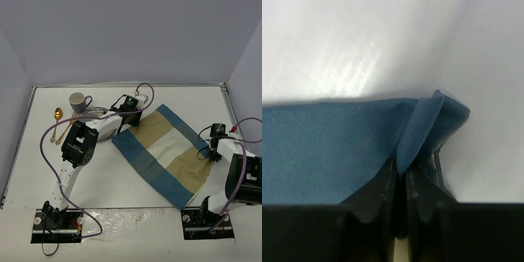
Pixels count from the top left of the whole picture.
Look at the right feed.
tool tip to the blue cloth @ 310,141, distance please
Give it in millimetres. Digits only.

52

